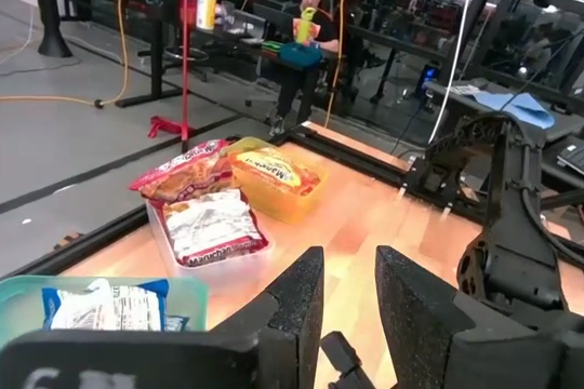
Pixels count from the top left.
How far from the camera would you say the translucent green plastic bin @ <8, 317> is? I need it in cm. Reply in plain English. From where the picture was taken, the translucent green plastic bin @ <8, 317> is about 32.9 centimetres away.
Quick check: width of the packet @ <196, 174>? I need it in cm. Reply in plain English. The width across the packet @ <196, 174> works out to 5.9 centimetres.
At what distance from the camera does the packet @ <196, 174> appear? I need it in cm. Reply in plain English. The packet @ <196, 174> appears at a camera distance of 45.5 centimetres.
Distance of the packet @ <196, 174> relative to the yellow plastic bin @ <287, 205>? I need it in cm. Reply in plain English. The distance of the yellow plastic bin @ <287, 205> from the packet @ <196, 174> is about 17.3 centimetres.
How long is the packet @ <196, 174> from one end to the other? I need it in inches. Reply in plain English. The physical length of the packet @ <196, 174> comes to roughly 4.6 inches.
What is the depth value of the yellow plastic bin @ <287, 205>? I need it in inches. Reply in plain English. The yellow plastic bin @ <287, 205> is at a depth of 23.0 inches.
